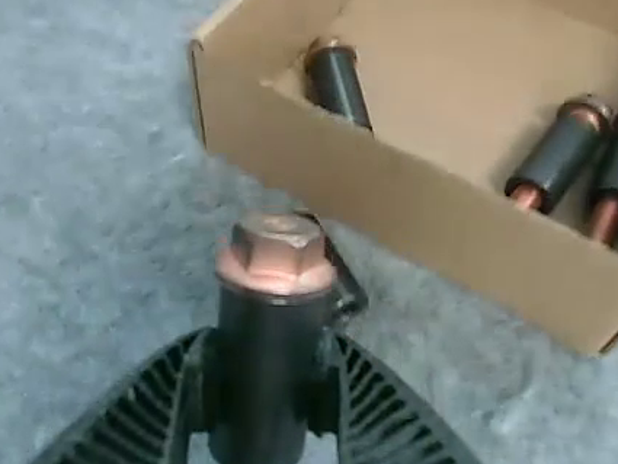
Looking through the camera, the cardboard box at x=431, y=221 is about 194 mm away.
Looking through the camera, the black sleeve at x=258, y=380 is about 110 mm away.
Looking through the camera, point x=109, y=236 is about 216 mm away.
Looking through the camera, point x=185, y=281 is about 209 mm away.
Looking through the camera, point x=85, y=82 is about 255 mm away.
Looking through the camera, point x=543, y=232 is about 171 mm away.
